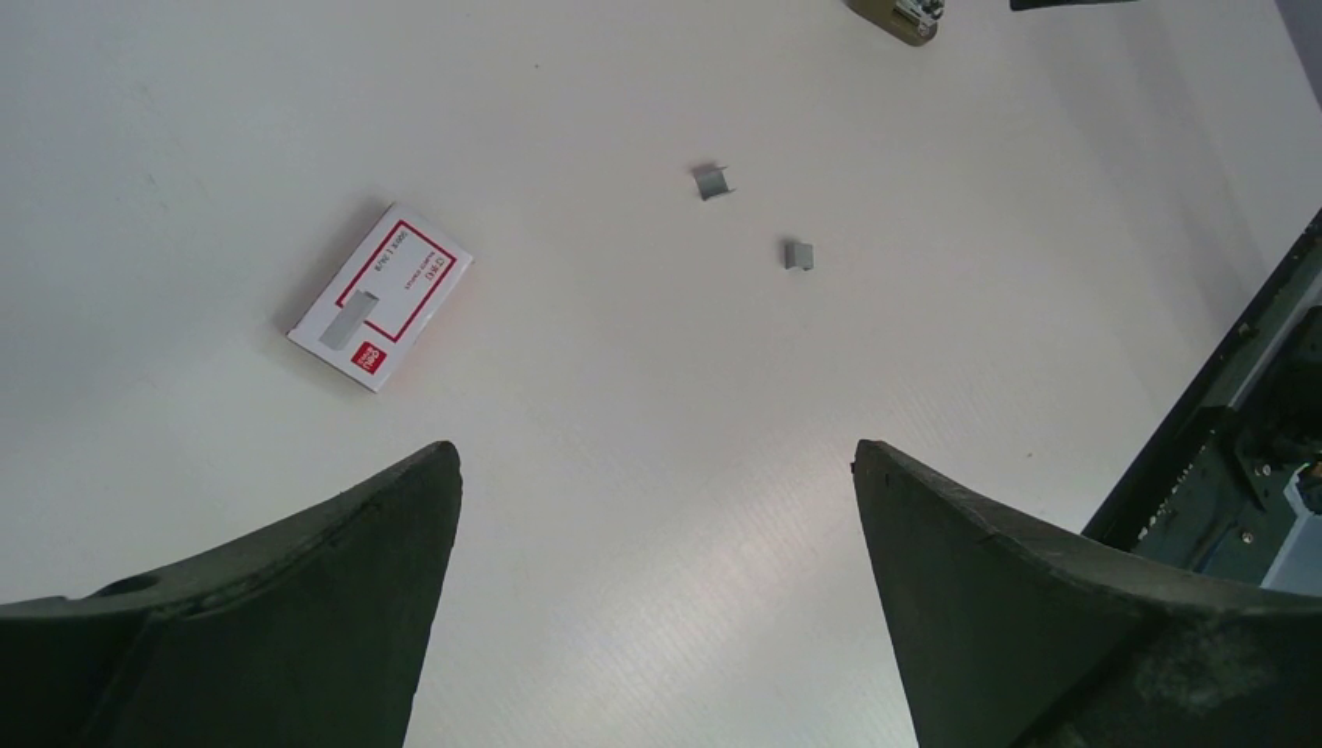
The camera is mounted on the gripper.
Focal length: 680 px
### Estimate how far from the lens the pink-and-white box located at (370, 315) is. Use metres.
0.262 m

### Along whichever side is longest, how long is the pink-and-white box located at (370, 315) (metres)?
0.067 m

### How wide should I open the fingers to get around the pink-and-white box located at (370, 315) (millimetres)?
37 mm

